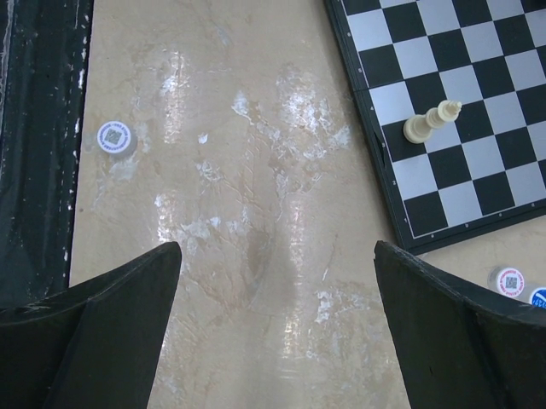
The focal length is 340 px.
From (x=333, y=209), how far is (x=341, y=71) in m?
0.14

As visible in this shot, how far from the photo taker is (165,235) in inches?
11.82

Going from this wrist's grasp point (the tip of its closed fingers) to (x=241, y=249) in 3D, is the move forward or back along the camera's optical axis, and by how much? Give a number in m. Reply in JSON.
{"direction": "forward", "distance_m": 0.156}

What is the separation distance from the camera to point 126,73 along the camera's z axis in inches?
12.04

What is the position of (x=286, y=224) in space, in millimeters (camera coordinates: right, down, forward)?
(6, 14, 311)

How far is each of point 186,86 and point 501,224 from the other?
32.0cm

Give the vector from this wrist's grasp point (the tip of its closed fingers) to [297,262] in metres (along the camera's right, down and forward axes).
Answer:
(0.018, 0.030, 0.161)

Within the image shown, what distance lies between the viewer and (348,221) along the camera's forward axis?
0.32m

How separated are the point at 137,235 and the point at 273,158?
141 millimetres

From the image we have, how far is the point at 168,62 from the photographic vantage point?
1.018 feet

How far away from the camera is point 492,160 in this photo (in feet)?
1.03

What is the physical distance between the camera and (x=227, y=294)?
0.30 metres

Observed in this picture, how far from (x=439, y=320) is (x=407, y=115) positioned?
0.849ft

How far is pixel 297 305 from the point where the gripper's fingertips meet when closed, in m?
0.17

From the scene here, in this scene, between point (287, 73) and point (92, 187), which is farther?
point (287, 73)

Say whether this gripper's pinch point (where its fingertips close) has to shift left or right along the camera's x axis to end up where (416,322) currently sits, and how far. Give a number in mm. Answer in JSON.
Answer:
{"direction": "right", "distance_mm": 44}

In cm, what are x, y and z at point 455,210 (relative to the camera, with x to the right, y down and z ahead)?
(16.2, 0.1, 30.6)

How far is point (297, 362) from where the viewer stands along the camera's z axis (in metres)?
0.30

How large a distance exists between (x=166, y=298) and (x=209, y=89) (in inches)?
9.21

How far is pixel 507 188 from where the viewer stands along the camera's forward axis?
0.31m

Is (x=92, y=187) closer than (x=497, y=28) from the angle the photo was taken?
Yes

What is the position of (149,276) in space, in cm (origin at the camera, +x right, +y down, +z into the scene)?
(-4.5, 2.3, 11.5)

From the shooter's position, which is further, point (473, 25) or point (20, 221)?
point (473, 25)

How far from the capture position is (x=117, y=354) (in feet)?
0.30

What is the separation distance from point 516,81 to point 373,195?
179 mm
